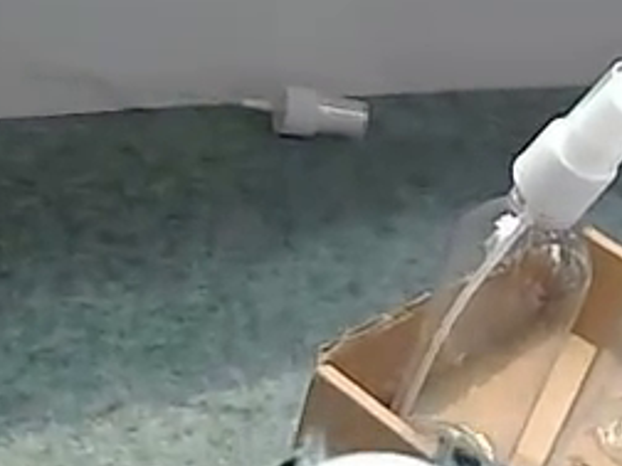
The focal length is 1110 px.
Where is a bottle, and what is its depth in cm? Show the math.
Pixel: (519, 269)
Opposite edges: (459, 219), (588, 276)
Size in pixels = √((588 - 459)² + (276 - 219)²) = 141 px
Real size ≈ 3.9 cm
Distance from the camera = focal length · real size / size in pixels = 1110 · 3.9 / 141 = 30.7 cm
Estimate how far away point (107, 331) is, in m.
0.366
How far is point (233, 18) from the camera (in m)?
0.487
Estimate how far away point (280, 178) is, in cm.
47.2
